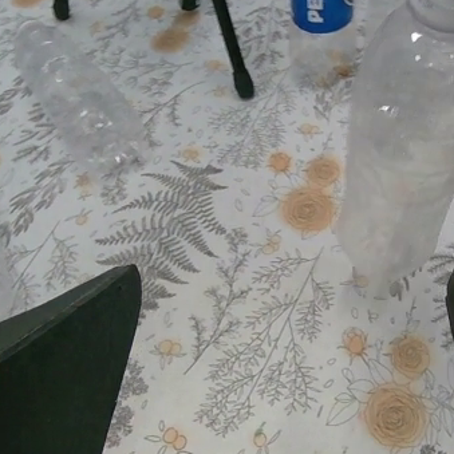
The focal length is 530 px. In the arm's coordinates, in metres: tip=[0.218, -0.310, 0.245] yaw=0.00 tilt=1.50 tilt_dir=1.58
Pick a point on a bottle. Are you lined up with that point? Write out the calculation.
Bottle: pixel (430, 82)
Where the gripper would land, going straight down: (309, 452)
Error right in the image: about 0.050 m
Error up in the image: about 0.085 m
Image right, in the arm's axes = (cos(yaw), sin(yaw)) = (cos(0.00), sin(0.00)) = (1.000, 0.000)
Image up, in the arm's axes = (-sin(yaw), cos(yaw)) = (0.000, 1.000)
Move = error right * image right + error up * image up = 0.050 * (1.000, 0.000) + 0.085 * (0.000, 1.000) = (0.050, 0.085) m
New position = tip + move = (0.218, -0.310) + (0.050, 0.085) = (0.268, -0.225) m
Length of the move = sqrt(0.050^2 + 0.085^2) = 0.099 m
Lined up (within 0.02 m)? 0.099 >= 0.02, so no
